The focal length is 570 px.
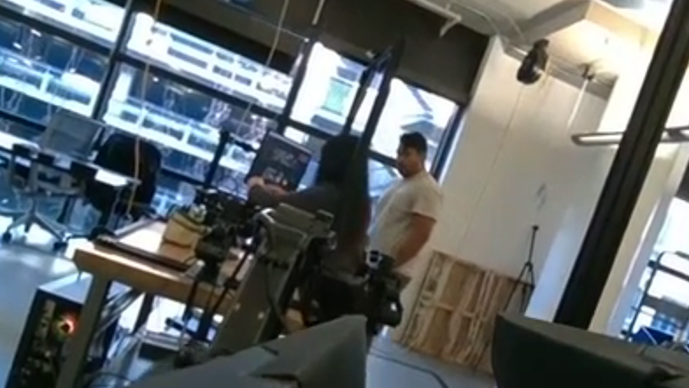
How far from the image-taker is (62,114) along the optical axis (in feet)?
15.013

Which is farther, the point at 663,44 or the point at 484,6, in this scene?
the point at 484,6

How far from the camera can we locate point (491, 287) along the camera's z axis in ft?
16.750

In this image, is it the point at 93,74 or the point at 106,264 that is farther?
the point at 93,74

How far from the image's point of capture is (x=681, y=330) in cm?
476.0

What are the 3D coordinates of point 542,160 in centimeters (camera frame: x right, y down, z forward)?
(176.9, -29.4, 499.4)

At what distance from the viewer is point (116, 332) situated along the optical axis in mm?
2681

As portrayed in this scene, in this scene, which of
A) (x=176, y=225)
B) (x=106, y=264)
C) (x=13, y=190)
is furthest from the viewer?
(x=13, y=190)

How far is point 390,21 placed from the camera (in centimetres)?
502.1

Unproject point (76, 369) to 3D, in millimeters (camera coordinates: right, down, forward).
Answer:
(-890, 585, 1896)

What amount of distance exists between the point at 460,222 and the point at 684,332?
2236 mm

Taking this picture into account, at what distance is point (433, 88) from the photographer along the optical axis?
16.581ft

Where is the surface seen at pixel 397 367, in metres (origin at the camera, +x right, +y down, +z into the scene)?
(0.433, 1.415, 4.514)

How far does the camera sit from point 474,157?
16.309 ft

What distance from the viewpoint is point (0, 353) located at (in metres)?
2.695

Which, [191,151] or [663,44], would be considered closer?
[663,44]

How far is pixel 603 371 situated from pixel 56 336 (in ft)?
8.796

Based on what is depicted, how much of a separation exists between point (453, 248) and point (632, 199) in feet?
14.431

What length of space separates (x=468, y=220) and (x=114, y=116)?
3.099 m

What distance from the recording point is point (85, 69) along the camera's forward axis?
15.627 ft

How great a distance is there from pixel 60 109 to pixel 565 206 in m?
4.300

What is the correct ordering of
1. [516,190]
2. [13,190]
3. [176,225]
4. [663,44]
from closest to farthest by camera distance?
[663,44] < [176,225] < [13,190] < [516,190]

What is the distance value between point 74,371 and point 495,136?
395.2cm
